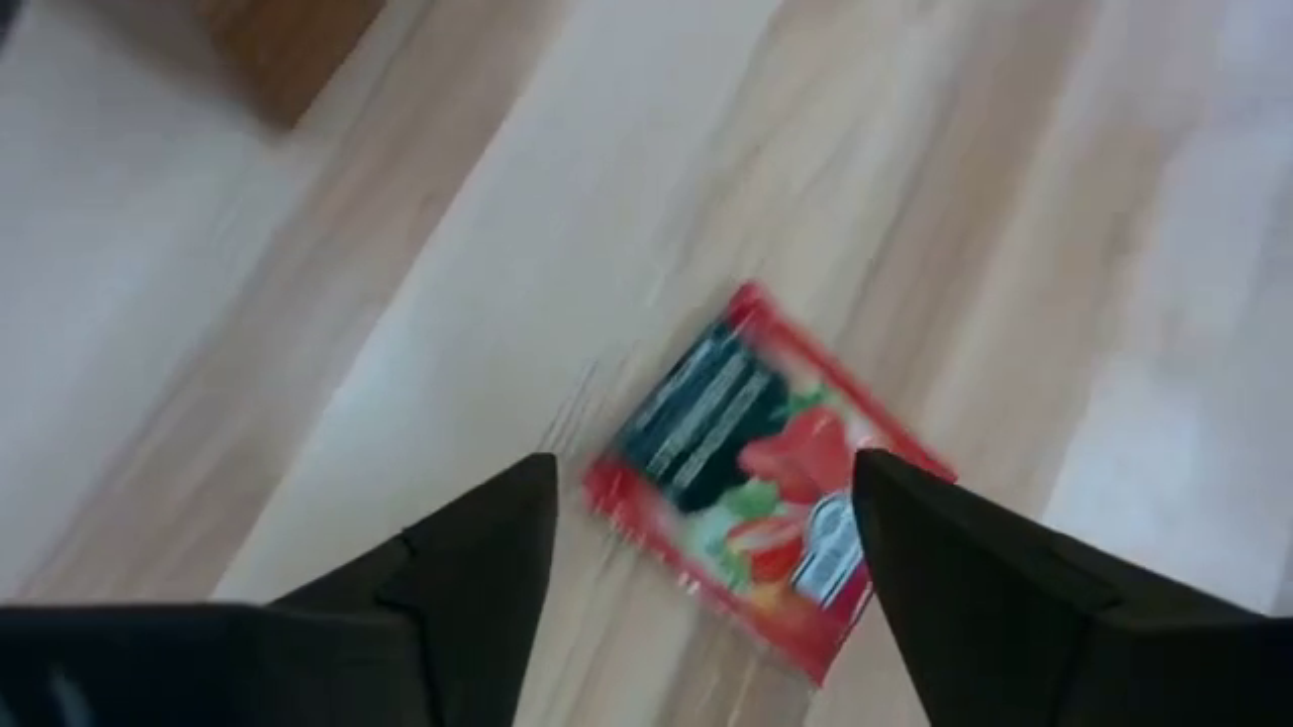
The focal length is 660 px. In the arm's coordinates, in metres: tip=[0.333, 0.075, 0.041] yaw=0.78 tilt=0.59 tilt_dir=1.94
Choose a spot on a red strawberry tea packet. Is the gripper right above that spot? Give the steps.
Red strawberry tea packet: pixel (720, 477)
Spot straight below the gripper: (647, 486)
Error right in the picture ≈ 0.018 m
Error up in the picture ≈ 0.002 m
Picture right, in the arm's axes = (cos(yaw), sin(yaw)) = (cos(0.78), sin(0.78)) = (0.711, 0.703)
Picture up, in the arm's axes = (-sin(yaw), cos(yaw)) = (-0.703, 0.711)
Move = error right × picture right + error up × picture up = 0.018 × (0.711, 0.703) + 0.002 × (-0.703, 0.711) = (0.011, 0.014) m
Target = tip + move = (0.333, 0.075) + (0.011, 0.014) = (0.344, 0.089) m
Distance to move = √(0.011² + 0.014²) = 0.018 m
Lined up (within 0.02 m)? 0.018 < 0.02, so yes
